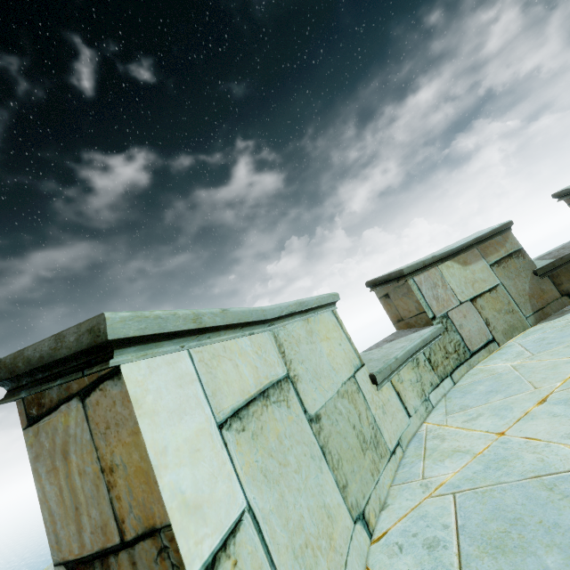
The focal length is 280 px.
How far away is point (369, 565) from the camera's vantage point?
1428 mm

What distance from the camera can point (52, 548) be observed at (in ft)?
3.08

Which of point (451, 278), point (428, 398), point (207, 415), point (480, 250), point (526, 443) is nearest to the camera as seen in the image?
point (207, 415)

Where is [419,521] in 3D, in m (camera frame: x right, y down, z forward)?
(0.73, 1.28, 1.54)

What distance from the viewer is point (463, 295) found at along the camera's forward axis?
3838 millimetres

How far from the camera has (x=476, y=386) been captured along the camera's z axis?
9.48ft

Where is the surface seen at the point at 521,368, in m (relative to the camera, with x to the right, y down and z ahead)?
(2.31, 0.81, 2.78)

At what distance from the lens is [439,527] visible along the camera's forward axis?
1441mm

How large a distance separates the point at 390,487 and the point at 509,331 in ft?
10.0

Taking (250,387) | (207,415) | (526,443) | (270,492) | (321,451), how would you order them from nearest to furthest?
(207,415), (270,492), (250,387), (321,451), (526,443)

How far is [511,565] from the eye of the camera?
1.11 meters

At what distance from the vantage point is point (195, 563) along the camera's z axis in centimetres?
75

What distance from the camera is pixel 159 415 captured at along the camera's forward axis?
877mm

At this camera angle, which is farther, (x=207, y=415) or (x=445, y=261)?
(x=445, y=261)

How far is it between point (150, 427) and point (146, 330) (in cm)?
29

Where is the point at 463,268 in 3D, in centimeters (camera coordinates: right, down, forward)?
(253, -23, 404)

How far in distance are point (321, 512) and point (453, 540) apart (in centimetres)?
64

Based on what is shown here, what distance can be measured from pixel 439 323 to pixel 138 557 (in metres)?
3.60

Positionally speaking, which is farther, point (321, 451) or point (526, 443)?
point (526, 443)

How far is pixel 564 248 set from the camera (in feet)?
14.4

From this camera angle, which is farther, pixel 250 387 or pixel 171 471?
pixel 250 387

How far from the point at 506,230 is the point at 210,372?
4.91m

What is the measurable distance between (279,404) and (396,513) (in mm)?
1021
